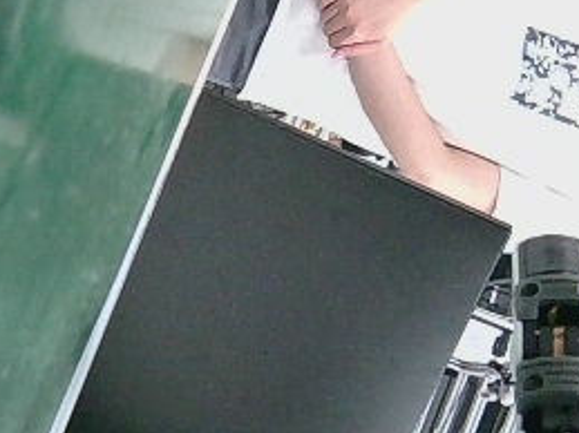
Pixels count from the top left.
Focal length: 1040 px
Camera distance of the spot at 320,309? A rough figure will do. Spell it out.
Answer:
Fifty-eight centimetres
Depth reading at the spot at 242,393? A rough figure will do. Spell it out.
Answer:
Sixty-one centimetres
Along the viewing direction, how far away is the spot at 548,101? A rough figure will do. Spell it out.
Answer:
One hundred forty-one centimetres
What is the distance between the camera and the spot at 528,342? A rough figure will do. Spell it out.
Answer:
Twenty centimetres
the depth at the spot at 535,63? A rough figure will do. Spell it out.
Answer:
One hundred forty centimetres
